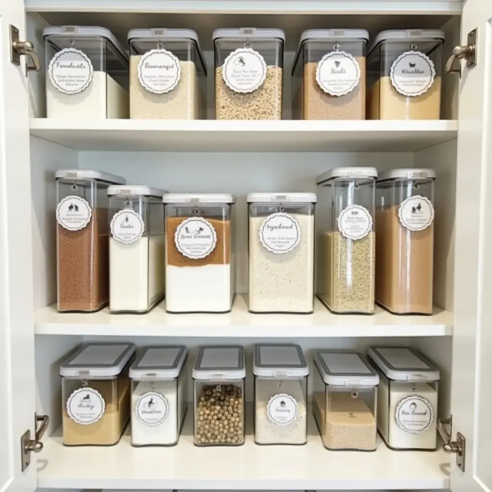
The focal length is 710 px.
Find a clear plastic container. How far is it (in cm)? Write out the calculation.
Pixel: (346, 240)
Endpoints: (346, 167), (346, 312)
Size in the image = 312 - 167 = 145 px
True size: about 24.4 cm
Depth = focal length * true size / size in the image = 710 * 24.4 / 145 = 119.5 cm
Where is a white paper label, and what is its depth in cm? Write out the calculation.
Pixel: (70, 70)
Endpoints: (64, 48), (77, 93)
Size in the image = sqrt((77 - 64)^2 + (93 - 48)^2) = 47 px
True size: about 7.6 cm
Depth = focal length * true size / size in the image = 710 * 7.6 / 47 = 114.8 cm
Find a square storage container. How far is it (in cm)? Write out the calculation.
Pixel: (405, 240)
Endpoints: (404, 313), (405, 169)
Size in the image = sqrt((405 - 404)^2 + (313 - 169)^2) = 144 px
True size: about 24.3 cm
Depth = focal length * true size / size in the image = 710 * 24.3 / 144 = 119.8 cm
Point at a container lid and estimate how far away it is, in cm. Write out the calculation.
Pixel: (97, 361)
Endpoints: (60, 369), (134, 351)
Size in the image = sqrt((134 - 60)^2 + (369 - 351)^2) = 76 px
True size: about 13.4 cm
Depth = focal length * true size / size in the image = 710 * 13.4 / 76 = 125.2 cm
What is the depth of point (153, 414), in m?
1.216
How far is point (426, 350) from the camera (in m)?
1.341
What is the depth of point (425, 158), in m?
1.339
